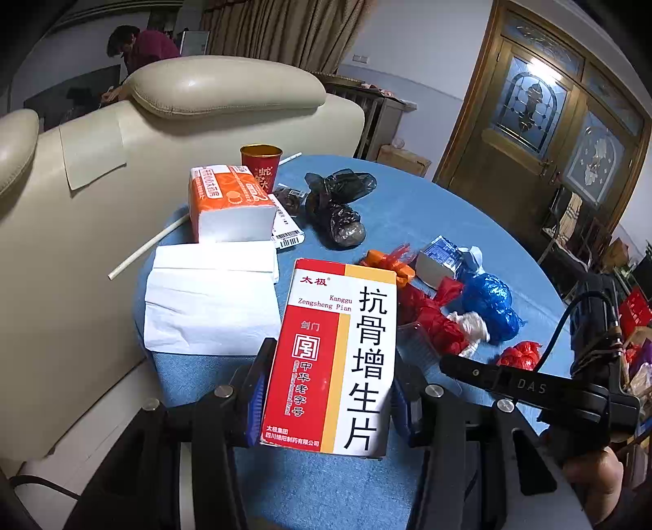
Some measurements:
The Euclidean distance from the spot at (227, 142) to the orange tissue pack at (228, 204) measures thirty centimetres.
The Euclidean distance from the spot at (246, 434) to the blue table at (408, 212) measures fifty-two centimetres.
The Euclidean distance from the red cup at (261, 163) to the spot at (220, 90) measures eighteen centimetres.
